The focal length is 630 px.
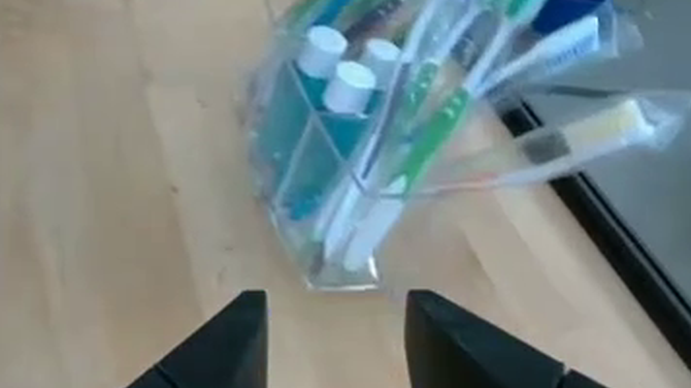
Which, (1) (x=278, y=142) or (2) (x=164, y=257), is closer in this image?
(2) (x=164, y=257)

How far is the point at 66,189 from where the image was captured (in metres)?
0.323

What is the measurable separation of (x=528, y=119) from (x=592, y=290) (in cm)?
16.2

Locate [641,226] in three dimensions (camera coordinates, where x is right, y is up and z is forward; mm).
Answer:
(965, -107, 2183)

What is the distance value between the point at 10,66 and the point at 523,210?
1.191 feet

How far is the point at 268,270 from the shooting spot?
34.1 cm

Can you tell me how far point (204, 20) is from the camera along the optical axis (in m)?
0.490

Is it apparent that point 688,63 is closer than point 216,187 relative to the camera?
No

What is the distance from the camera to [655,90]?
3062mm

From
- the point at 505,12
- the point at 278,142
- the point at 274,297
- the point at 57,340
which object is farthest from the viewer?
the point at 278,142

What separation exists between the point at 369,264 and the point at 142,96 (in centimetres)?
18.2

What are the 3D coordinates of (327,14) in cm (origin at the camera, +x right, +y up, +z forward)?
(-1.2, 10.4, 36.6)

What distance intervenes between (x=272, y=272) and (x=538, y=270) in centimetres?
19.0

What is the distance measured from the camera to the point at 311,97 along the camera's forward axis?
1.100 ft

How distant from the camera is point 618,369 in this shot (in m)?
0.395

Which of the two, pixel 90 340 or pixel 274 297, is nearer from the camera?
pixel 90 340

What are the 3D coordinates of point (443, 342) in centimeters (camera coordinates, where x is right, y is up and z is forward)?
(1.3, -2.0, 8.8)

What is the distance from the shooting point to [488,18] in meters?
0.304

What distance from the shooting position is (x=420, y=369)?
0.097 meters

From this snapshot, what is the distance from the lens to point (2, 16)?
400 millimetres

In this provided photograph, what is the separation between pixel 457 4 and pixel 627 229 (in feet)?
0.811

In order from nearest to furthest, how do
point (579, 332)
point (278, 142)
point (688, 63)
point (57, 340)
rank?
point (57, 340) < point (278, 142) < point (579, 332) < point (688, 63)

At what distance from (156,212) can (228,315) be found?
0.856 feet
